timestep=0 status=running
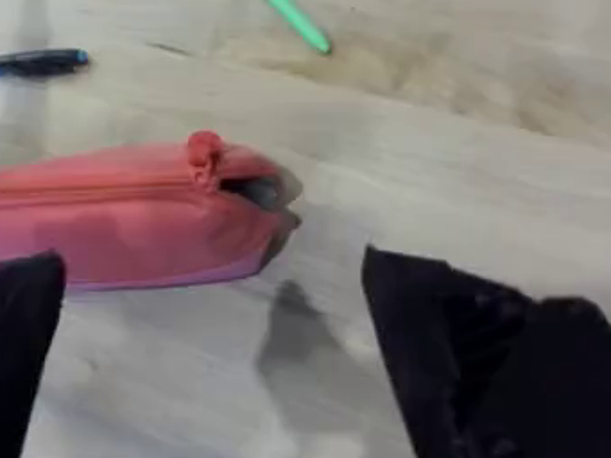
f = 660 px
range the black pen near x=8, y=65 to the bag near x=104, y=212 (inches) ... 7.4
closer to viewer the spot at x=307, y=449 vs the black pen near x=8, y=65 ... spot at x=307, y=449
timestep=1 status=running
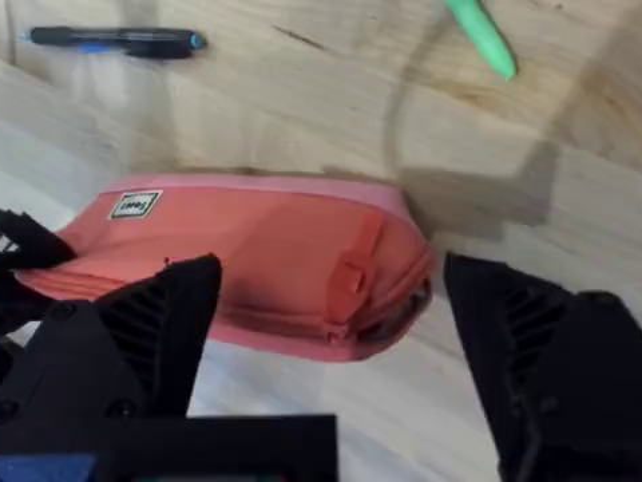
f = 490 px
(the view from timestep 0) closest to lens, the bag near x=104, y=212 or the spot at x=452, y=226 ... bag near x=104, y=212
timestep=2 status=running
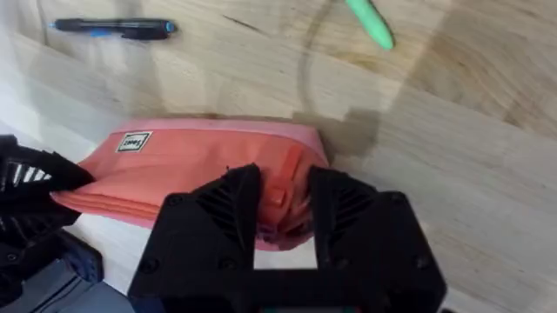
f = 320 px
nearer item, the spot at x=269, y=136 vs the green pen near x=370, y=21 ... green pen near x=370, y=21
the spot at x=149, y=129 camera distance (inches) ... 10.6
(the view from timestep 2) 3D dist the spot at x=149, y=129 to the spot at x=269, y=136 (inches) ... 4.4
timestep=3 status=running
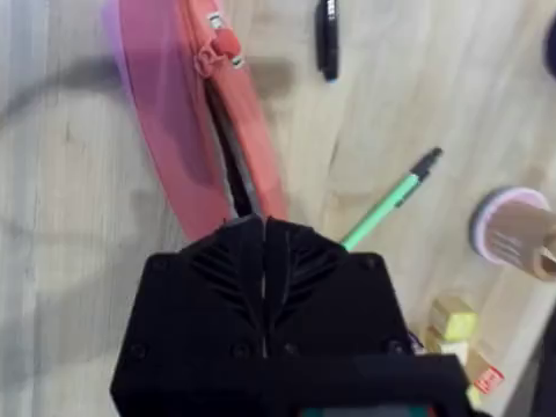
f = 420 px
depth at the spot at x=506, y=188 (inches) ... 16.7
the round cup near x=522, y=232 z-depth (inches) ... 15.0
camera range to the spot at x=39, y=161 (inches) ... 12.1
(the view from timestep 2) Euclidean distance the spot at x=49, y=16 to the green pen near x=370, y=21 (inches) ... 11.9
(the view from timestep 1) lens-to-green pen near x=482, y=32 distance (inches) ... 8.1
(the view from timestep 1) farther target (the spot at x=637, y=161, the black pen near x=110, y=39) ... black pen near x=110, y=39
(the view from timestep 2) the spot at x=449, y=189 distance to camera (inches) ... 8.8
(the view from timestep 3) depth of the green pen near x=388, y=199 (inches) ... 15.3
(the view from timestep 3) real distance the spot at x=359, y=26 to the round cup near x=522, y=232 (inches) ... 8.9
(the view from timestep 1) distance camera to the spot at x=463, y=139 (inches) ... 9.2
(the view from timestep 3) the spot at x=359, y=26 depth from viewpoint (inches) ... 13.1
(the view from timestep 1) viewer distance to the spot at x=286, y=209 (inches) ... 9.6
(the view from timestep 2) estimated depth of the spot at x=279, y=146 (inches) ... 8.6
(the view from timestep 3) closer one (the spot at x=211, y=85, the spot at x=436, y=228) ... spot at x=211, y=85
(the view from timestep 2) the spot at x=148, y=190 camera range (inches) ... 8.8
